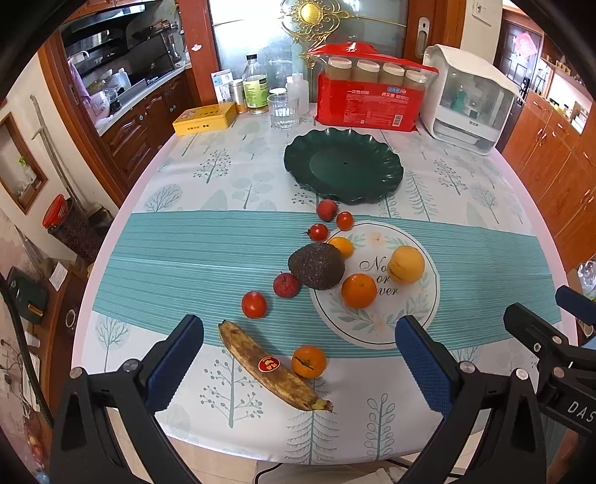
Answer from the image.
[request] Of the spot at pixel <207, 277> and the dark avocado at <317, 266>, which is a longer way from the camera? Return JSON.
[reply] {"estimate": "spot at pixel <207, 277>"}
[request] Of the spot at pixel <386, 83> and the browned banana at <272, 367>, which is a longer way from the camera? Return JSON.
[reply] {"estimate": "spot at pixel <386, 83>"}
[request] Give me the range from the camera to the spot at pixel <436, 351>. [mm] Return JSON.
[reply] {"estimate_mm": 75}
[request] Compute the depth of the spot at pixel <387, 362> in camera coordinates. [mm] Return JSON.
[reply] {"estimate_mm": 252}
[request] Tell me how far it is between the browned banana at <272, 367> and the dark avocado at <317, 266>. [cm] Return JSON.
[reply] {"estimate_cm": 12.8}
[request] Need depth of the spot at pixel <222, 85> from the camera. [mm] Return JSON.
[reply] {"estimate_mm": 565}
